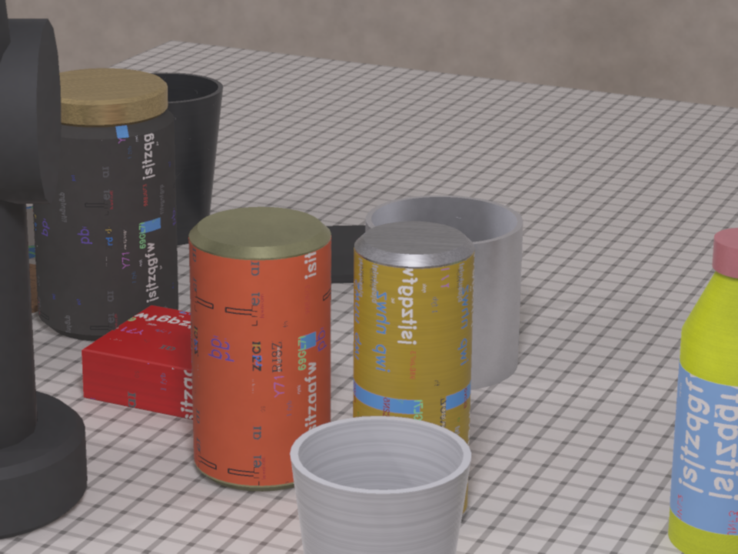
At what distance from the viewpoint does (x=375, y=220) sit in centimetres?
109.6

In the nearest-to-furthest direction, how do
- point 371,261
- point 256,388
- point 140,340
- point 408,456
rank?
point 408,456 < point 371,261 < point 256,388 < point 140,340

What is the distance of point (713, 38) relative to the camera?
3599 mm

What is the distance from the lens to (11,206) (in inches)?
35.00

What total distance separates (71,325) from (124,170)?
0.313 ft

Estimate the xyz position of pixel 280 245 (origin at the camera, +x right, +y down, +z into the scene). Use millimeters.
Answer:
(-40, -14, 918)

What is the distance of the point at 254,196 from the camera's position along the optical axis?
138.0 centimetres

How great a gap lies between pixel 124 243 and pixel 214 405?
0.191m

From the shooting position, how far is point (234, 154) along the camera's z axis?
1473mm

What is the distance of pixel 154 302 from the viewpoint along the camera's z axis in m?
1.132

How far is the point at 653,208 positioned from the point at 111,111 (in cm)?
43.2

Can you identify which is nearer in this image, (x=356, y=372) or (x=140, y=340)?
(x=356, y=372)

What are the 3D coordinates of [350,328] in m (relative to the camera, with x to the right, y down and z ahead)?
(-0.011, 0.029, 1.155)

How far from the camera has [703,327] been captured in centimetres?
87.0

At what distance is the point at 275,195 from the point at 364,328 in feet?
1.643

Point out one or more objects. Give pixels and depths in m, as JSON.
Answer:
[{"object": "can", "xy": [258, 342], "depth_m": 0.928}]

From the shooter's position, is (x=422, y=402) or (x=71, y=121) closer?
(x=422, y=402)

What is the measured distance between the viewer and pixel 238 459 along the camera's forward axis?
94.9 cm
